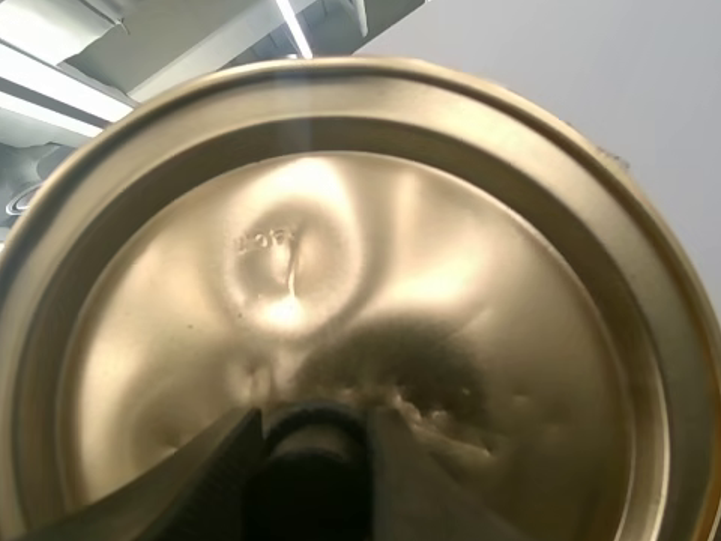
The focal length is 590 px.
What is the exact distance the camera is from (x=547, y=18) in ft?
1.021

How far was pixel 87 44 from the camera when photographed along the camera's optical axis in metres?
1.969

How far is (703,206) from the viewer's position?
0.308 metres

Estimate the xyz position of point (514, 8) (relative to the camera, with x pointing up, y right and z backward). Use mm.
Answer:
(140, 82, -313)

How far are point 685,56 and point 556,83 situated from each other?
71 mm

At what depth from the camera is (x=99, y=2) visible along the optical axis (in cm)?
185.0

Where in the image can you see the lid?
(338, 274)

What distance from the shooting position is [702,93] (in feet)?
1.000

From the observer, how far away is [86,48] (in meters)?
1.990

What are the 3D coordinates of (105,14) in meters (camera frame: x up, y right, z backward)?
(0.821, -0.815, -1.904)

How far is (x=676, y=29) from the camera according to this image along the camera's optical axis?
307 mm

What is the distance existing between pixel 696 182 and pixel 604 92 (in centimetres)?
6.9

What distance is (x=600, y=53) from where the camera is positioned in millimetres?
308

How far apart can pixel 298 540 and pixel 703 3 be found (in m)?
0.339
